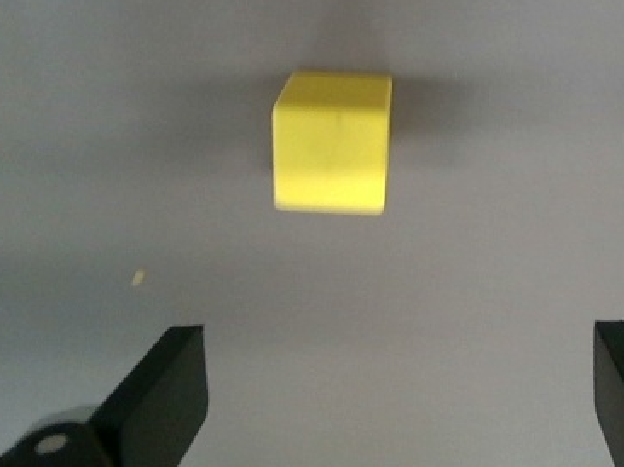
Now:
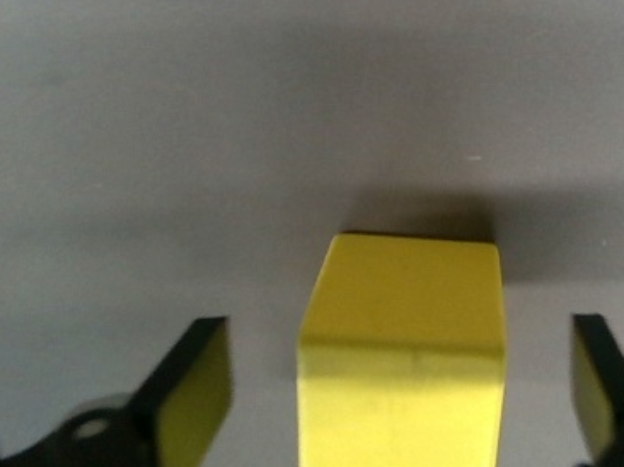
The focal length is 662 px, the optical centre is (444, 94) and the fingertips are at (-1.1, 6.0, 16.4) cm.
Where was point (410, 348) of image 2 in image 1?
[335, 110]
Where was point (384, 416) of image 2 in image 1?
[322, 156]
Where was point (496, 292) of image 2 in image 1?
[387, 91]
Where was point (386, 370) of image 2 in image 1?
[322, 124]
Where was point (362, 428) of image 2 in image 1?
[309, 160]
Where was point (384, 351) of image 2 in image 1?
[321, 115]
